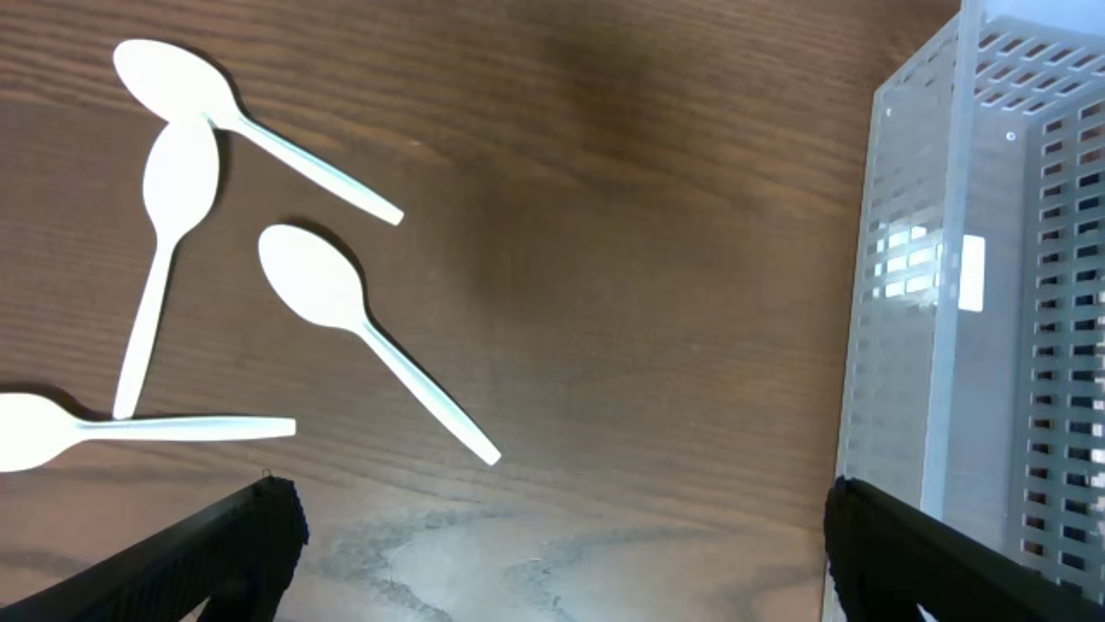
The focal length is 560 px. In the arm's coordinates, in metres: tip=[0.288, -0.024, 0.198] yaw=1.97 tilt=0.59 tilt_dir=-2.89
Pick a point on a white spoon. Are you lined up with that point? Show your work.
White spoon: at (313, 275)
Spot straight below the gripper: (517, 424)
Gap right in the image ≈ -0.110 m
Gap up in the image ≈ 0.078 m
Image right, in the arm's axes = (cos(yaw), sin(yaw)) = (cos(1.97), sin(1.97)) = (-0.389, 0.921)
Image up, in the arm's axes = (-sin(yaw), cos(yaw)) = (-0.921, -0.389)
Move = gap right × image right + gap up × image up = -0.110 × (-0.389, 0.921) + 0.078 × (-0.921, -0.389) = (-0.029, -0.132) m
Goal = tip + move = (0.288, -0.024) + (-0.029, -0.132) = (0.259, -0.156) m
Length of the move = √((-0.029)² + (-0.132)²) = 0.135 m
Lined up (within 0.02 m)? 0.135 ≥ 0.02, so no
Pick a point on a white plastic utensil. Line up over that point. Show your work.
White plastic utensil: at (44, 431)
Spot straight below the gripper: (517, 424)
Gap right in the image ≈ -0.238 m
Gap up in the image ≈ -0.004 m
Image right, in the arm's axes = (cos(yaw), sin(yaw)) = (cos(1.97), sin(1.97)) = (-0.389, 0.921)
Image up, in the arm's axes = (-sin(yaw), cos(yaw)) = (-0.921, -0.389)
Move = gap right × image right + gap up × image up = -0.238 × (-0.389, 0.921) + (-0.004) × (-0.921, -0.389) = (0.096, -0.218) m
Goal = tip + move = (0.288, -0.024) + (0.096, -0.218) = (0.384, -0.242) m
Length of the move = √(0.096² + (-0.218)²) = 0.238 m
Lined up before moving (within 0.02 m)? 0.238 ≥ 0.02, so no
